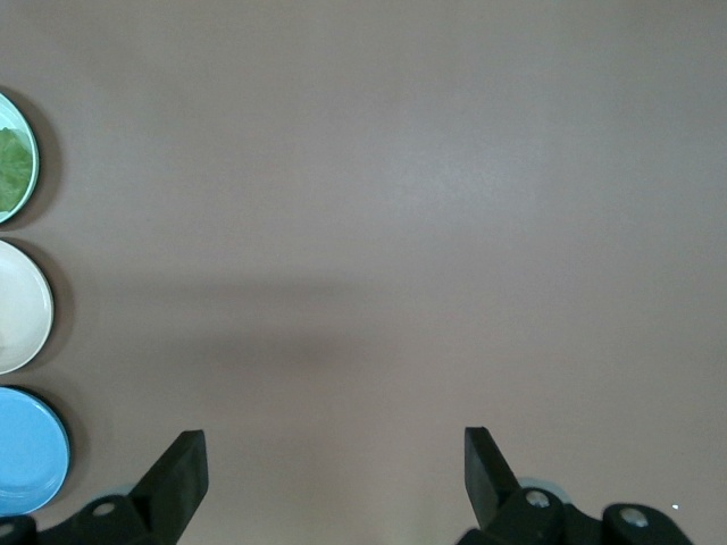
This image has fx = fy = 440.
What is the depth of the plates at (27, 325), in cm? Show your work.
Actual size ≈ 15.1 cm
Endpoints: (27, 256), (27, 363)
Size in the image = 363 - 256 = 107 px
Depth = focal length * actual size / size in the image = 440 * 15.1 / 107 = 62.1 cm
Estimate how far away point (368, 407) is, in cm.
63.8
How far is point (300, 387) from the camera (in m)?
0.64
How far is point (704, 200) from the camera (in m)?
0.59
